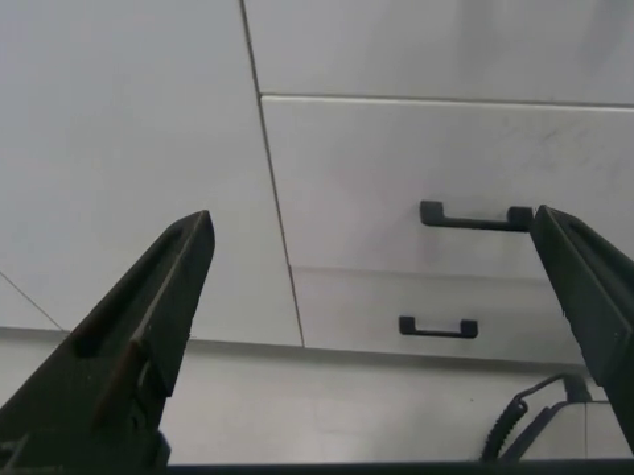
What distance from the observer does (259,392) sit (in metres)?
0.69

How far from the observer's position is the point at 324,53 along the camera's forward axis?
0.923 ft

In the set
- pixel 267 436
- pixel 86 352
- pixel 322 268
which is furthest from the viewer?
pixel 267 436

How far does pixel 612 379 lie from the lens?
8.9cm

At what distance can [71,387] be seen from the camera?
7.4cm

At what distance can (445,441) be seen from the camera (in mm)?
639

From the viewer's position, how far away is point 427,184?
36.4 cm

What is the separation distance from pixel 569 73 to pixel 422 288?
270 mm

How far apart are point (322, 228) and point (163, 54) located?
0.20 meters

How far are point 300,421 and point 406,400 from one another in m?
0.17

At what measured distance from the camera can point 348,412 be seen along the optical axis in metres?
0.67

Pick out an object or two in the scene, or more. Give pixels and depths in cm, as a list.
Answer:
- white drawers (518,172): 35.1 cm

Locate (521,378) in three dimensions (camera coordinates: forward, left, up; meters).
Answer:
(0.697, -0.343, -0.237)

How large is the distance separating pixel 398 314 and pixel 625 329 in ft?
1.50

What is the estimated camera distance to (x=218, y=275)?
0.48 metres

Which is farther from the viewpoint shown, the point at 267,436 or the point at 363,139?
the point at 267,436

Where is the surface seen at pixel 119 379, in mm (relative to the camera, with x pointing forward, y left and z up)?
(78, 35, -25)

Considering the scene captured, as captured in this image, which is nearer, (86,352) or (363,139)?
(86,352)
